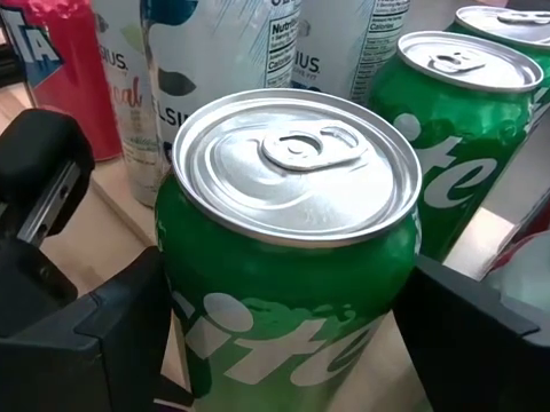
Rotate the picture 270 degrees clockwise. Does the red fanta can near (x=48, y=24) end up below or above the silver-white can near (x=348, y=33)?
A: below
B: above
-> A: below
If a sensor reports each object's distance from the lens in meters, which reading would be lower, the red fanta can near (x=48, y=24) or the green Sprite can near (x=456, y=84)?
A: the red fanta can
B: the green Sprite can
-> B: the green Sprite can
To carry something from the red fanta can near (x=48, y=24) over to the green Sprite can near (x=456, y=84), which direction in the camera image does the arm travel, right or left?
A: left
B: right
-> B: right
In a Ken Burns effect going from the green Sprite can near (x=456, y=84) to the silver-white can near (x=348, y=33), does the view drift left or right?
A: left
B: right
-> A: left
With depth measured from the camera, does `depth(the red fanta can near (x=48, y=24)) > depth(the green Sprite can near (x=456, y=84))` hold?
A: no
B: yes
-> B: yes
